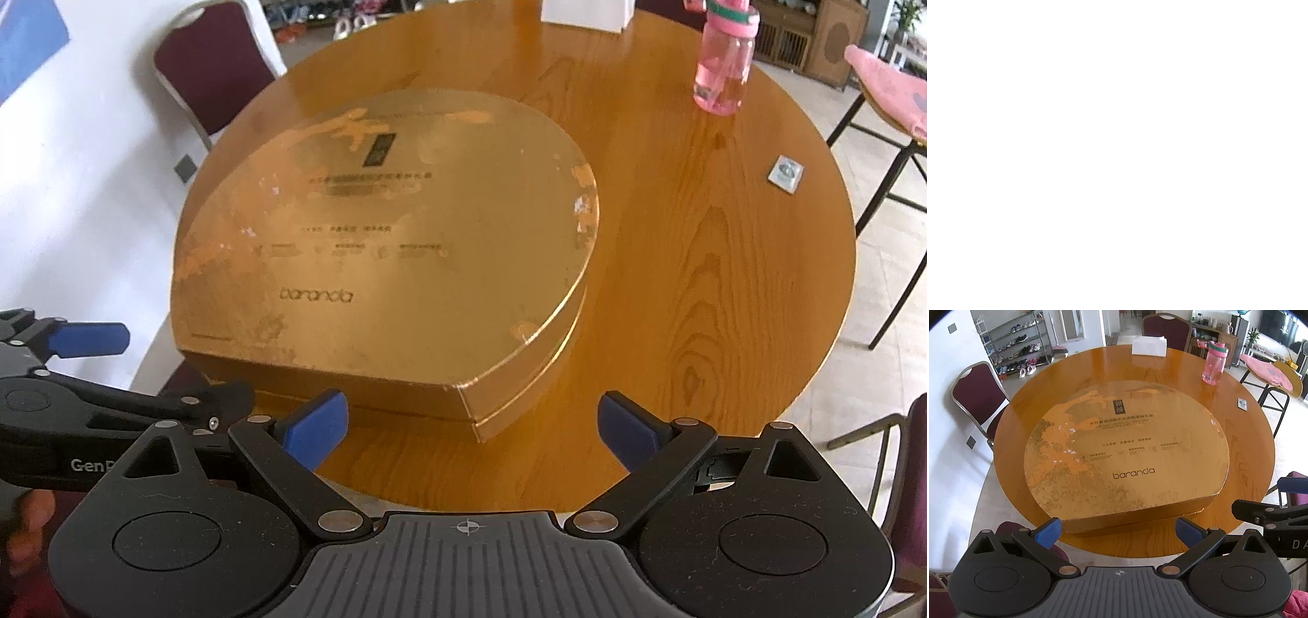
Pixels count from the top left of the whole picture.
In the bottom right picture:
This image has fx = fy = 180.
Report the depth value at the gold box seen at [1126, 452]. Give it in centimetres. 26.6 centimetres
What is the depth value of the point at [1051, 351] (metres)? 2.316 metres
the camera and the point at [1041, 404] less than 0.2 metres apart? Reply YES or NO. NO
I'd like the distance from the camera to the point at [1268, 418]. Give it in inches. 60.7 inches
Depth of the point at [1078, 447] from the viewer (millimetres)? 278 millimetres
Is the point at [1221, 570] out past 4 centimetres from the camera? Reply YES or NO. YES
